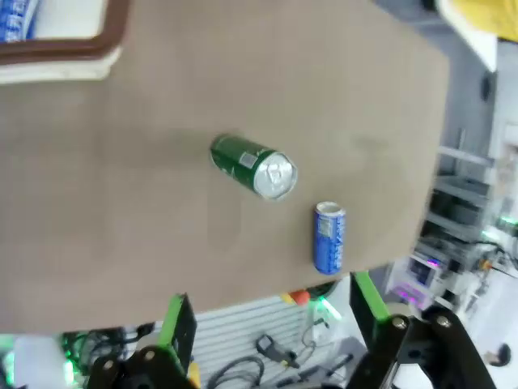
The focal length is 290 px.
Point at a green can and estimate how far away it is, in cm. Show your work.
Pixel: (253, 165)
Edges: (241, 183), (264, 146)
Size in the image = √((264 − 241)² + (183 − 146)²) = 44 px
Real size ≈ 4.7 cm
Depth = focal length × real size ÷ size in the image = 290 × 4.7 ÷ 44 = 31.0 cm
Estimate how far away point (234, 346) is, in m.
0.722
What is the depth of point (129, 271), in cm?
39.0
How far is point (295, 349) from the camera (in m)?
0.857
